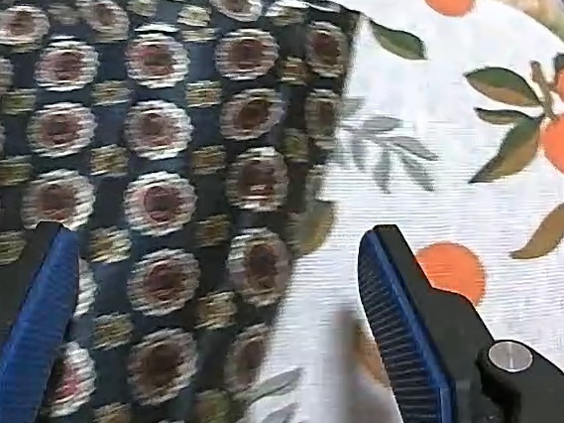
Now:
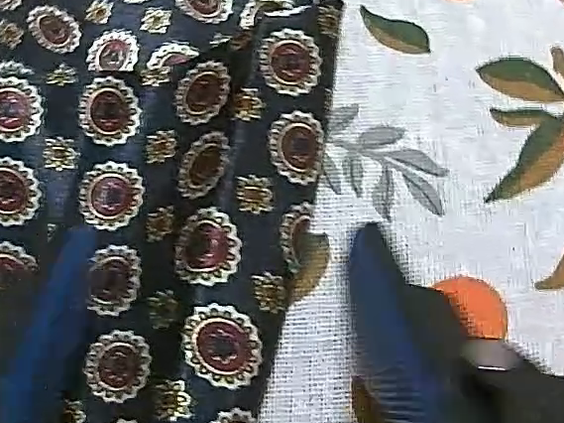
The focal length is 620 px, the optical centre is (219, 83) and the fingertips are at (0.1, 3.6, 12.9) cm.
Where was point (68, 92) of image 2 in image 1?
[118, 67]
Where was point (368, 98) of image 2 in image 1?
[372, 93]
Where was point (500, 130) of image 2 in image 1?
[483, 126]
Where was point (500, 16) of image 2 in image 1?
[487, 33]
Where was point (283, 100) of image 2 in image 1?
[318, 79]
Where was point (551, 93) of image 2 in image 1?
[528, 99]
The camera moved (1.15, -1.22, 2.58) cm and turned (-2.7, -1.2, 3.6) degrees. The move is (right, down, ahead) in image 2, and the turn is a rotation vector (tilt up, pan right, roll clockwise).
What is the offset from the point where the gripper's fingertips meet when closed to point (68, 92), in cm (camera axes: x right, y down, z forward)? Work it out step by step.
Same point in image 1: (118, 67)
Lens distortion: small
Corrected for the turn = (118, 67) rotated by (2.7, 1.2, -3.6) degrees = (129, 44)
Shift in x = 129 - 68 = 61 px
Pixels from centre = 129 - 219 = -90 px
Depth = (focal length × move right - pixels from centre × move ahead) / shift = (620 × 1.15 - (-90) × 2.58) / 61 = (713 - (-232.2)) / 61 = 945.2 / 61 = 15.5 cm
Right of the camera = (x - centre x) × depth / focal length = (68 - 219) × 15.5 / 620 = -3.8 cm
Down from the camera = (y - centre y) × depth / focal length = (92 - 83) × 15.5 / 620 = 0.2 cm
From the fingertips = (right, down, depth) - fingertips = (-3.8, 0.2, 15.5) - (0.1, 3.6, 12.9) = (-3.9, -3.4, 2.6) cm
Between the fingers? no
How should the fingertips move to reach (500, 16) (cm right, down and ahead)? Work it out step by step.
Same point in image 1: (487, 33)
Lens distortion: large, but it mostly cancels out here
Corrected for the turn = (487, 33) rotated by (2.7, 1.2, -3.6) degrees = (499, -15)
Shift in y = -15 - 16 = -31 px
Pixels from centre = -15 - 83 = -98 px
Depth = (focal length × move down - pixels from centre × move ahead) / shift = (620 × (-1.22) - (-98) × 2.58) / (-31) = (-756.4 - (-252.84)) / (-31) = -503.56 / (-31) = 16.2 cm
Right of the camera ≈ 8.0 cm
Down from the camera ≈ -1.9 cm
From the fingertips = (right, down, depth) - fingertips = (8.0, -1.9, 16.2) - (0.1, 3.6, 12.9) = (7.9, -5.5, 3.3) cm
Between the fingers? no
